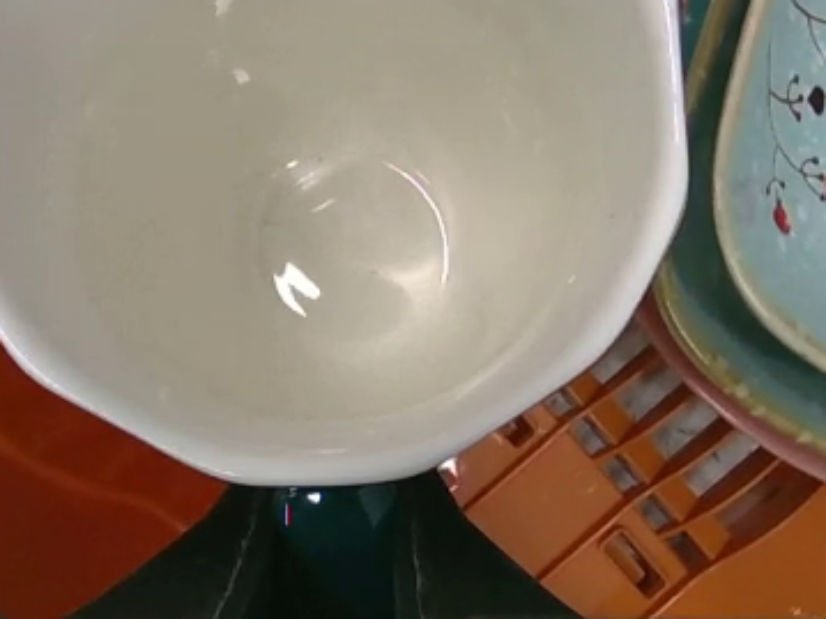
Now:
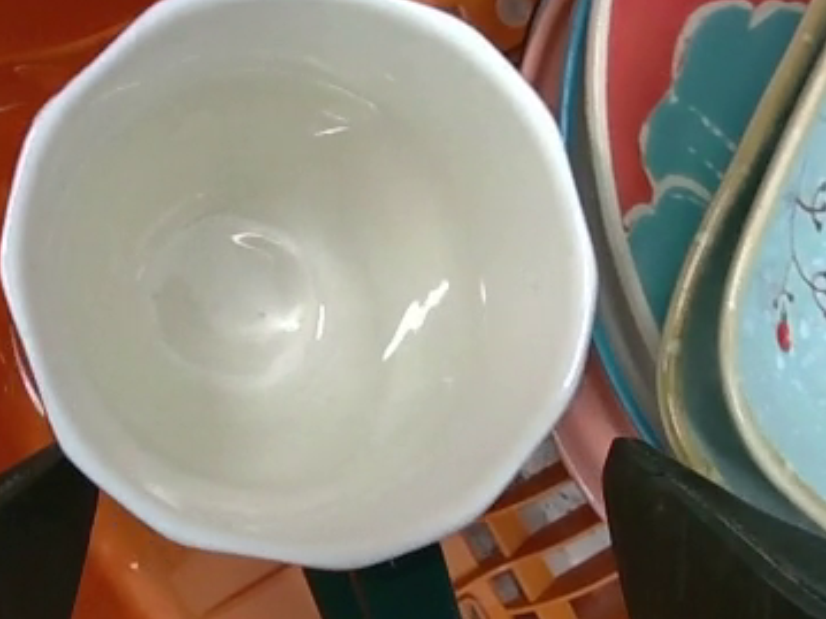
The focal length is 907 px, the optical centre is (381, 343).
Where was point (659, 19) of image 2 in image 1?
out of view
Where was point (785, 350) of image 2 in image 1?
[786, 234]
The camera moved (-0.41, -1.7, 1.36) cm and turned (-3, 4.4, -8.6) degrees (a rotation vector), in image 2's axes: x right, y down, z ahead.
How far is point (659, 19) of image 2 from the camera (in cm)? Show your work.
Match in image 1: out of view, so can't triangulate
Depth by eye ≈ 16.8 cm
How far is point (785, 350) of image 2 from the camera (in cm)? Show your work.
Match in image 1: (786, 234)
Lens distortion: small
With the camera's turn undone = (786, 234) rotated by (3, -4.4, 8.6) degrees = (722, 245)
Parallax in y = 245 - 350 = -105 px
Pixels from centre = 245 - 343 = -98 px
Depth = (focal length · move down - pixels from centre · move ahead) / parallax = (907 · (-1.7) - (-98) · 1.36) / (-105) = (-1541.9 - (-133.28)) / (-105) = -1408.62 / (-105) = 13.4 cm
